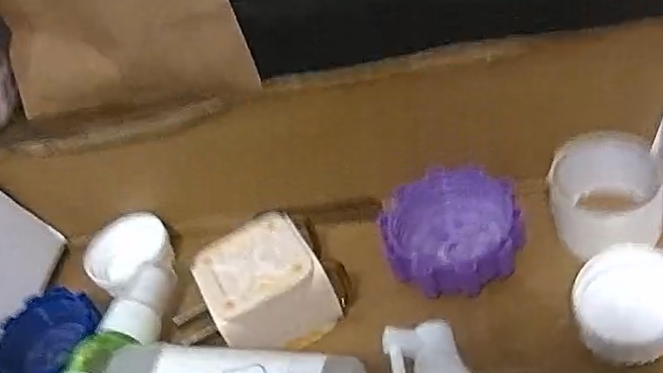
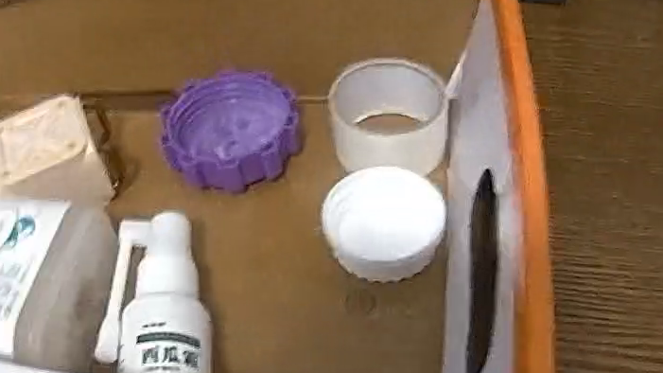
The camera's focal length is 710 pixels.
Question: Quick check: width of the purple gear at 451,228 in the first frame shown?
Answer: I'd put it at 2.1 inches.

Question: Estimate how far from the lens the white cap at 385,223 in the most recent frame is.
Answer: Roughly 9.2 inches from the viewpoint.

